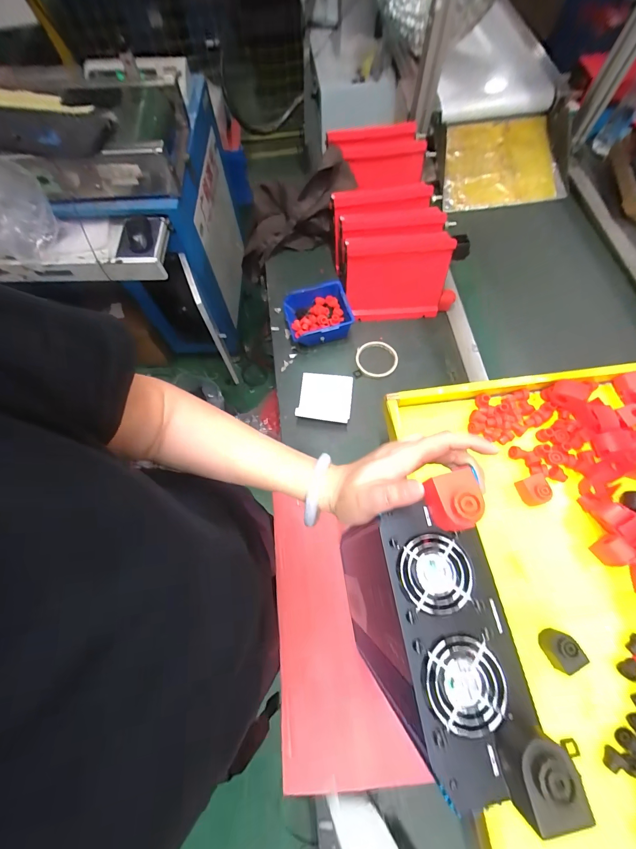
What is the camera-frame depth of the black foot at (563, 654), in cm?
40.4
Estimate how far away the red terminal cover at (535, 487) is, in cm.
47.4
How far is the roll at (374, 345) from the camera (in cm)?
72.0
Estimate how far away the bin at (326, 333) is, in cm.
73.8
